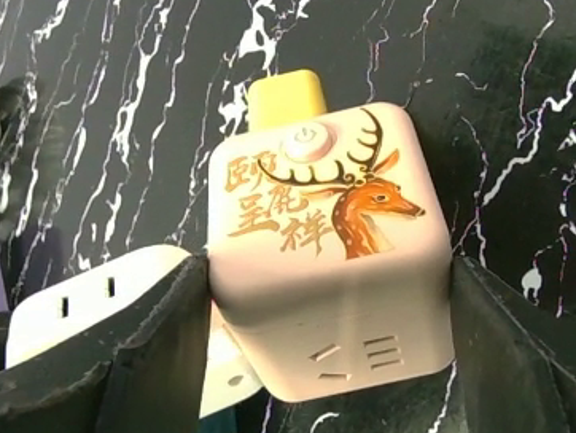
Operator: is the gripper right of the yellow plug
Return a boolean.
Robot: true
Operator: Given the gripper's current pointing direction, how far ahead of the fingertips is the yellow plug in centimeters? Leave out the unit.
Robot: 6.9
Operator: fingers to the white socket block near column 328, row 247 how far
Report lengths in centimeters. Leave out the unit.
Robot: 1.2
